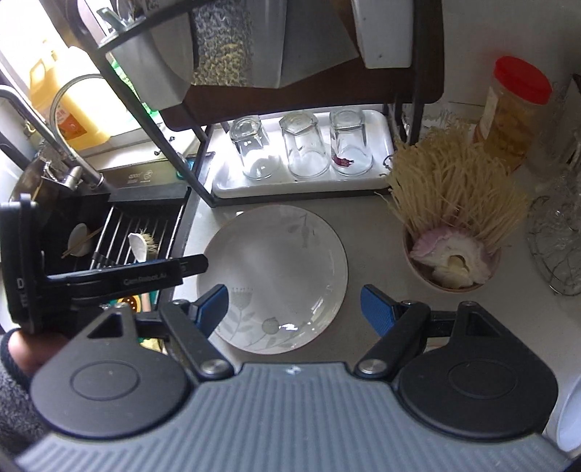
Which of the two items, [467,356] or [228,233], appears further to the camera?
[228,233]

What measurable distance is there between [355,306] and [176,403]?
0.949ft

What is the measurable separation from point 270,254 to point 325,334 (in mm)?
128

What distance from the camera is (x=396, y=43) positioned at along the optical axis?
0.183 meters

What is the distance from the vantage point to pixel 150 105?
0.816 feet

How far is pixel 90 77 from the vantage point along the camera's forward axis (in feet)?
0.842

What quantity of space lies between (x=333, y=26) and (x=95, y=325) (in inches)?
10.31

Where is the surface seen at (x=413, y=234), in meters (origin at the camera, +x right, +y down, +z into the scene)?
(0.124, 0.011, 0.260)

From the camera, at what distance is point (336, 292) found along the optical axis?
31.3 cm

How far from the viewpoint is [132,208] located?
1.663 ft

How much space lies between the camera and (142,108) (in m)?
0.246

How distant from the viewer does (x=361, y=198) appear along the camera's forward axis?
371mm

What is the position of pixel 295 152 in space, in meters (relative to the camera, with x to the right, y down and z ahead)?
(0.002, -0.106, 0.395)

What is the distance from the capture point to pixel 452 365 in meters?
0.050

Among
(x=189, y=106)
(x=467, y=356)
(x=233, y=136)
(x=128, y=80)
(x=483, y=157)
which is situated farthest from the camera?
(x=233, y=136)

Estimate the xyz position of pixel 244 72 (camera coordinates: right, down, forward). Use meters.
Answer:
(-0.048, -0.147, 0.230)

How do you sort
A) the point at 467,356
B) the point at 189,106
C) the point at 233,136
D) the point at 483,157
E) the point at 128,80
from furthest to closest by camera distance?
the point at 233,136 > the point at 189,106 > the point at 483,157 > the point at 128,80 > the point at 467,356

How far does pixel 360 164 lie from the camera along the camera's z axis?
0.371 meters

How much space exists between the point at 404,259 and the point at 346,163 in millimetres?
156

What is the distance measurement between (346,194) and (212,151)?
0.269 meters

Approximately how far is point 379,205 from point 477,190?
0.147 metres

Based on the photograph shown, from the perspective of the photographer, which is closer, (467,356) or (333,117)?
(467,356)
